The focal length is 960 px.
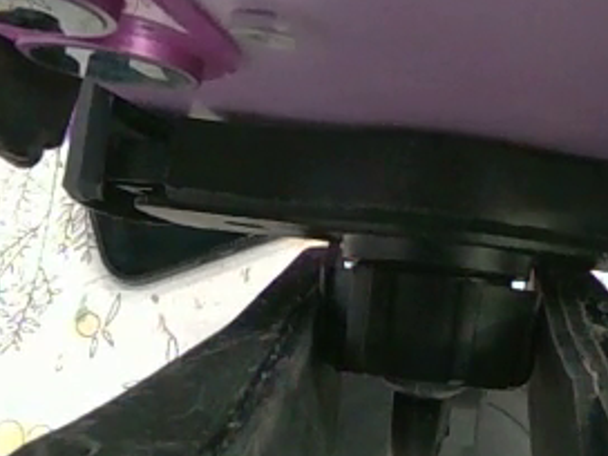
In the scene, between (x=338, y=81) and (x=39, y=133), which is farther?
(x=39, y=133)

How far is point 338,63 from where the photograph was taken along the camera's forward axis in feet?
0.26

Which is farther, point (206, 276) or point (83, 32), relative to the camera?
point (206, 276)

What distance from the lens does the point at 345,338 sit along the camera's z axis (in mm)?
122

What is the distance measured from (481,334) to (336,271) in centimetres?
2.3

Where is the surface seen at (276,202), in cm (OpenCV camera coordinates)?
(-0.3, -0.3, 10.7)

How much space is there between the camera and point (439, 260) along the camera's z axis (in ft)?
0.36

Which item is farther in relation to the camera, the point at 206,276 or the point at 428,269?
the point at 206,276

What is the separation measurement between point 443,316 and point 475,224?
17mm

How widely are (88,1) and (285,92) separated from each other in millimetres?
28

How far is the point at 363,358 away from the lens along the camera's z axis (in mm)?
119

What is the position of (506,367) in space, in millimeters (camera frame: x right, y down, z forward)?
(25, 17, 117)

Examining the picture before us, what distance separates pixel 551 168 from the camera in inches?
3.87

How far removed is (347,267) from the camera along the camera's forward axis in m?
0.12

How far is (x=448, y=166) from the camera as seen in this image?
10.0 cm

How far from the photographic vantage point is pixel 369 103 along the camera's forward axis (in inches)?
3.58

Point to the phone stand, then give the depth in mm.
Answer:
(428, 318), 114 mm
